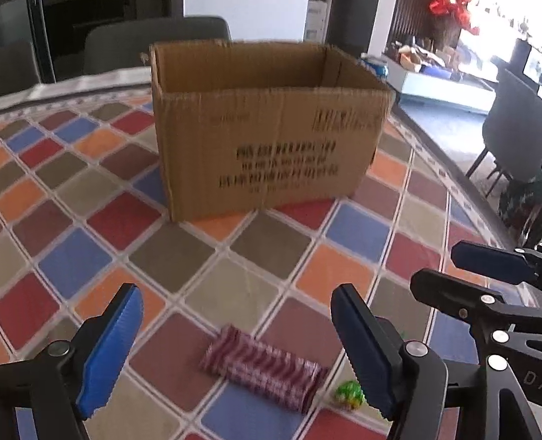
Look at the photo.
> Which is farther out, the open cardboard box at pixel (x=266, y=132) or the green-wrapped lollipop at pixel (x=350, y=394)?
The open cardboard box.
> Which is farther out, the spot at pixel (x=395, y=368) or the maroon striped snack pack at pixel (x=266, y=367)?
The maroon striped snack pack at pixel (x=266, y=367).
> Which is farther out, the spot at pixel (x=109, y=64) or the spot at pixel (x=277, y=105)?
The spot at pixel (x=109, y=64).
